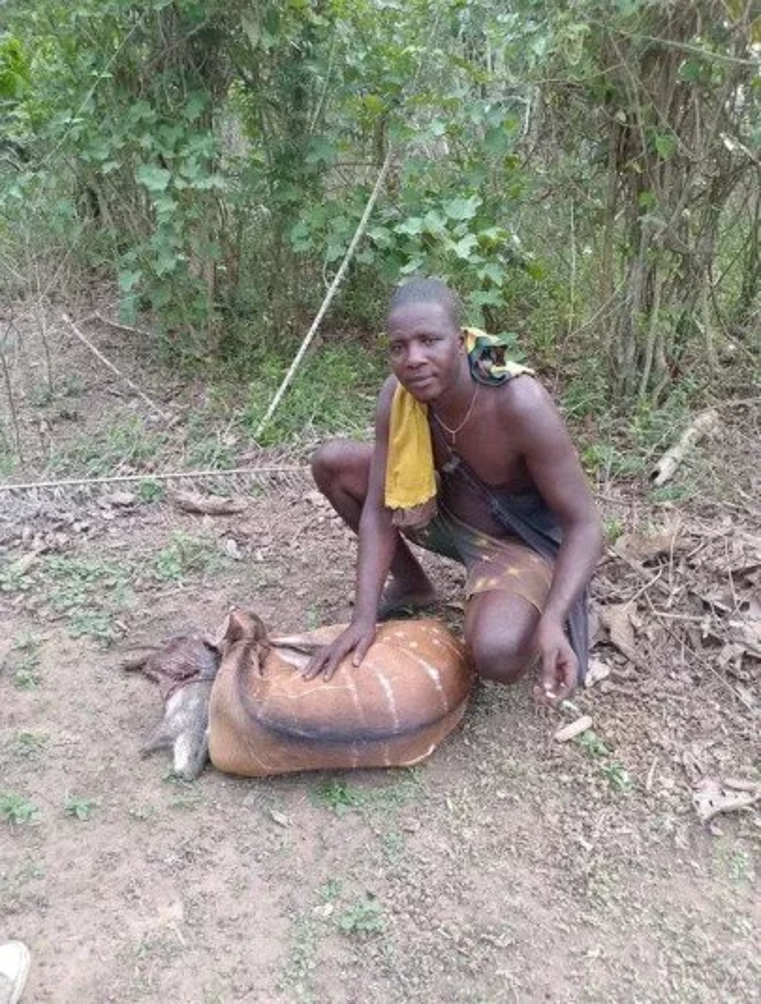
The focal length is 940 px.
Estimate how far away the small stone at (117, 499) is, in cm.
357.6
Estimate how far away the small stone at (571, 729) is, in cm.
244.4
